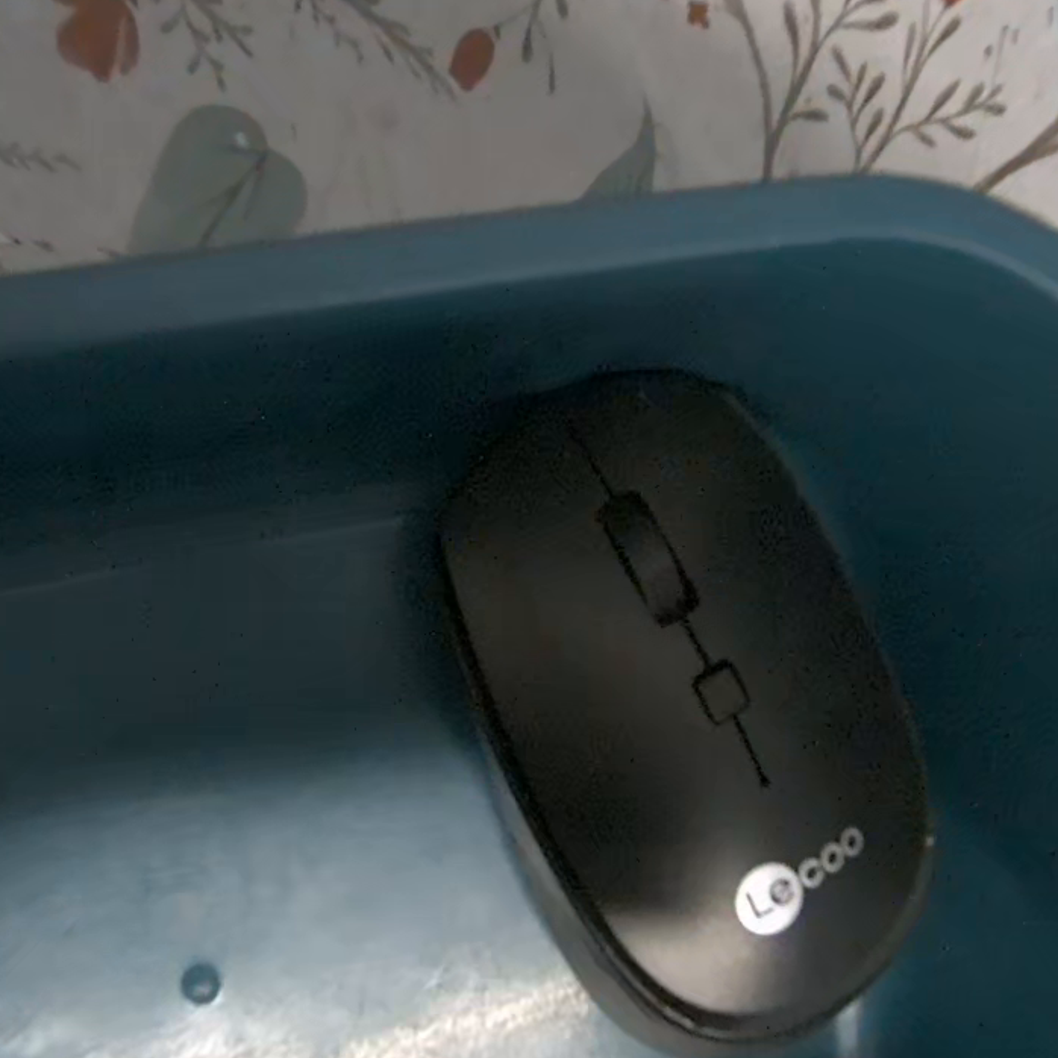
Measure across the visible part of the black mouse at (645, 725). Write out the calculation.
Actual size ≈ 5.5 cm
Edge pixels: (505, 778), (877, 639)
Size in pixels = sqrt((877 - 505)^2 + (778 - 639)^2) = 397 px
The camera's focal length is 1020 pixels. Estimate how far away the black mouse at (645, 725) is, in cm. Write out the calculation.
Distance from the camera = focal length * actual size / size in pixels = 1020 * 5.5 / 397 = 14.1 cm
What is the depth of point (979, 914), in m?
0.148
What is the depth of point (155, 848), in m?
0.146
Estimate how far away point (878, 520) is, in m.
0.149
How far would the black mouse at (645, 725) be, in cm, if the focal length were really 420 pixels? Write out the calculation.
Distance from the camera = focal length * actual size / size in pixels = 420 * 5.5 / 397 = 5.8 cm
